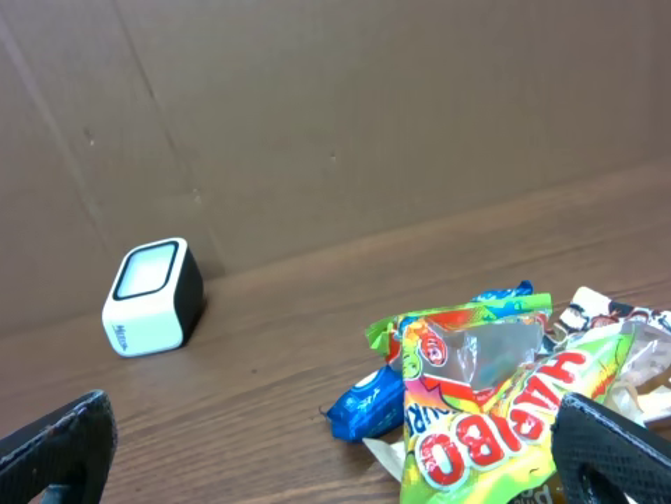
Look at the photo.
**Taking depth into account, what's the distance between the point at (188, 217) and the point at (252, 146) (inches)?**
Roughly 5in.

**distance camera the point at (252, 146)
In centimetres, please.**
I'd say 59cm.

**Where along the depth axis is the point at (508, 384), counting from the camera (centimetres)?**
Maybe 26cm.

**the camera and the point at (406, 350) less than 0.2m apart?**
no

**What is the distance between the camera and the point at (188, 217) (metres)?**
The depth is 0.63m.

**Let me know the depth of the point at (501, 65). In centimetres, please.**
Depth: 56cm.

